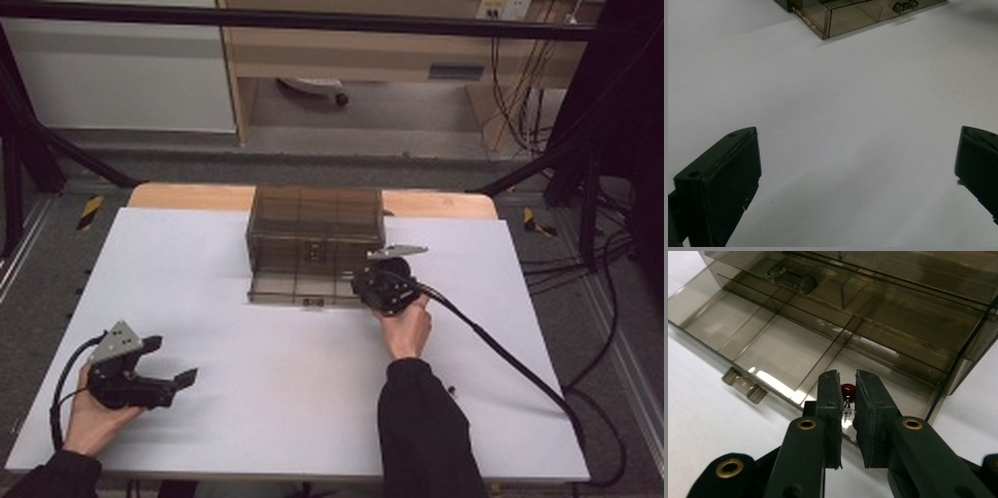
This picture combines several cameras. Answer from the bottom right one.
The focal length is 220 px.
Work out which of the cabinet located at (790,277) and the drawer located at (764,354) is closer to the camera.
The cabinet

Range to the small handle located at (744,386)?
Approximately 0.148 m

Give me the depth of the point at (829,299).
Approximately 0.144 m

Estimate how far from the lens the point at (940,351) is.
Approximately 0.125 m

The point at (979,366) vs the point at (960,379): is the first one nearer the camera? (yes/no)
No

